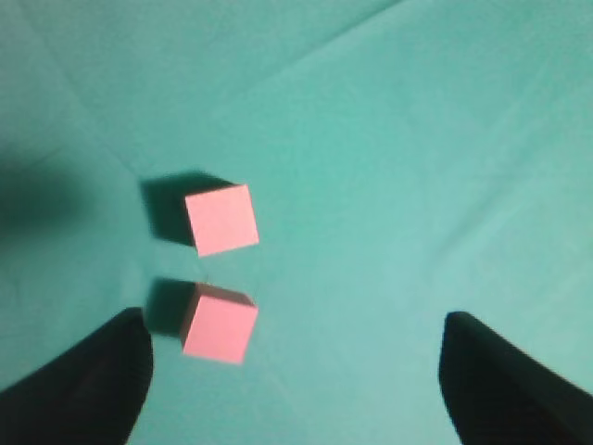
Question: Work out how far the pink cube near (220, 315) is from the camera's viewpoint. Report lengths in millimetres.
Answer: About 226 mm.

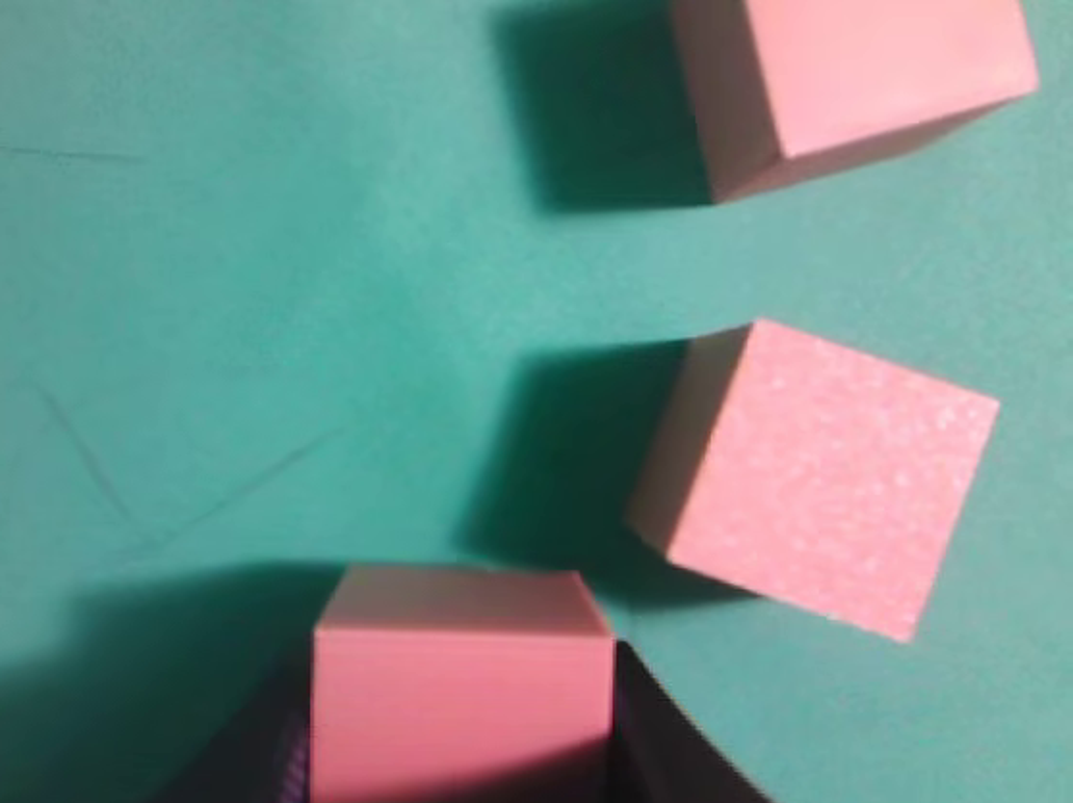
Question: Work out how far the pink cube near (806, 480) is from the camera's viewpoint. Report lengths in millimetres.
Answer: About 109 mm.

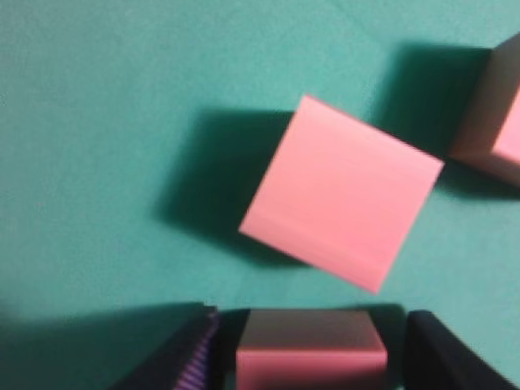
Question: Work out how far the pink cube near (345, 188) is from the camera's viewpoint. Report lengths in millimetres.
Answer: About 94 mm.

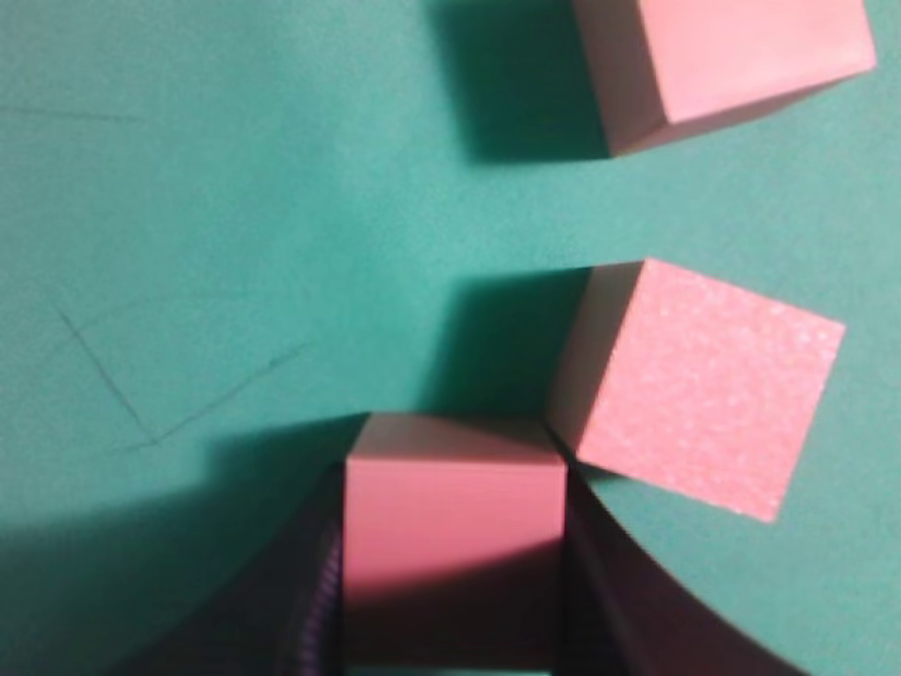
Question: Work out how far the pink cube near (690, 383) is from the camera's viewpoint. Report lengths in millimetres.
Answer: About 97 mm.

